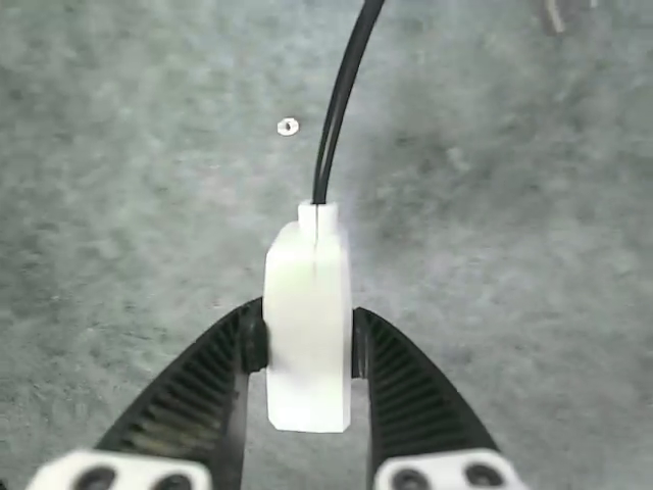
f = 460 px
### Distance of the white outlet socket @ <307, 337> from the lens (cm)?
about 12.4 cm

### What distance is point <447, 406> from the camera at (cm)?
about 9.1 cm

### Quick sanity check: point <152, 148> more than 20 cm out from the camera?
no

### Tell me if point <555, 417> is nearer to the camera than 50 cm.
yes

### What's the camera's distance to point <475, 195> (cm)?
about 17.0 cm

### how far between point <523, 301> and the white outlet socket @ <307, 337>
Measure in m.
about 0.104 m

